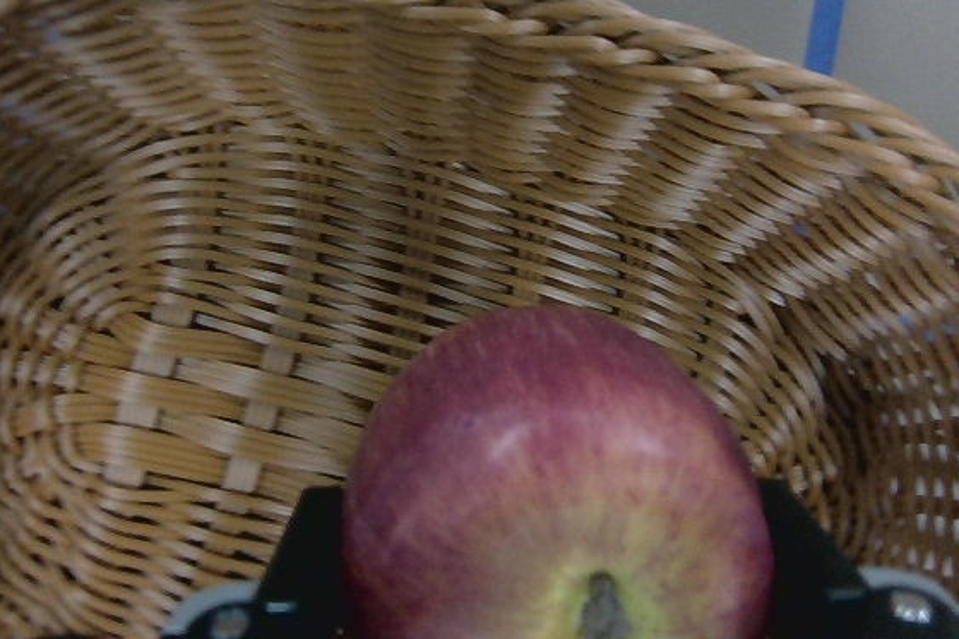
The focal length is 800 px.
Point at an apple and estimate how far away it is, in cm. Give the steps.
Pixel: (552, 485)
Endpoints: (350, 471), (750, 471)
Apparent size = 750 − 350 = 400 px
True size ≈ 7.1 cm
Depth = focal length × true size / apparent size = 800 × 7.1 / 400 = 14.2 cm
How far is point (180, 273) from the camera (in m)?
0.223
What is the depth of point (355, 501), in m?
0.139
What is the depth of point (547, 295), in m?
0.227
